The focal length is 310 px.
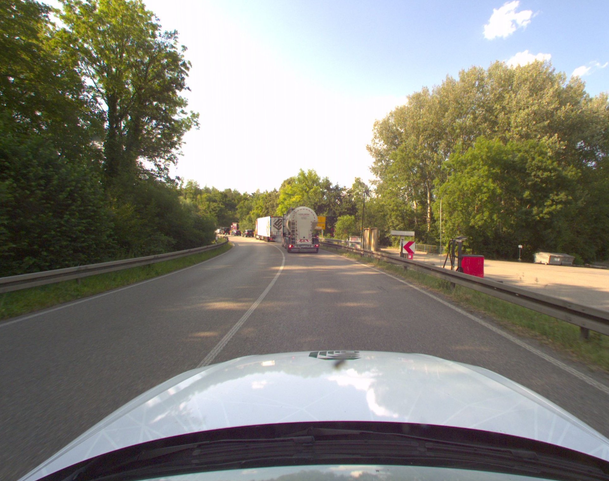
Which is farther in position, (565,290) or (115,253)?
(115,253)

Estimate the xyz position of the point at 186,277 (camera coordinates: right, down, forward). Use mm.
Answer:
(-4201, 1319, 11543)

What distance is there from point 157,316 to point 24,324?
6.89 ft

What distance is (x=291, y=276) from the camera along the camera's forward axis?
11.3m

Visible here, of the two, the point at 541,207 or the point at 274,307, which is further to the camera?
the point at 541,207

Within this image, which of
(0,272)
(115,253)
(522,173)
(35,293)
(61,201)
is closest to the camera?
(35,293)

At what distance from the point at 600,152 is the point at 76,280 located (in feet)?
217

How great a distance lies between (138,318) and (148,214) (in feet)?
46.5

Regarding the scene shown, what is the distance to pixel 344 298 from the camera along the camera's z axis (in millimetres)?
7299

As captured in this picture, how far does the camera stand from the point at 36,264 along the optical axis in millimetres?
9407

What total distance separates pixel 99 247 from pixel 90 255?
40 cm

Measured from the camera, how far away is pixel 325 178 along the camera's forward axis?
189ft

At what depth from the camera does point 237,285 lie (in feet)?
30.7

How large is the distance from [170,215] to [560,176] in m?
41.7

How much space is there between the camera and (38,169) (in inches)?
383

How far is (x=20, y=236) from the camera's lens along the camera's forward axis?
9.32m

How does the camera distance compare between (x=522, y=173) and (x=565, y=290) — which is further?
(x=522, y=173)

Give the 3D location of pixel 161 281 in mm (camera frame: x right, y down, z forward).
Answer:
(-4697, 1337, 10729)

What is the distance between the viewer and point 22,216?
9.53 metres

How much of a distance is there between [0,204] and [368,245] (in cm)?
1812

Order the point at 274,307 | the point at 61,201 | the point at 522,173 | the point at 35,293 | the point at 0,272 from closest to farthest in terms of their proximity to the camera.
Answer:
the point at 274,307 → the point at 35,293 → the point at 0,272 → the point at 61,201 → the point at 522,173

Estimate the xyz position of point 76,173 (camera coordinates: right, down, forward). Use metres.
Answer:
(-7.94, -2.35, 11.52)

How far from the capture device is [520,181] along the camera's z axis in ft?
118
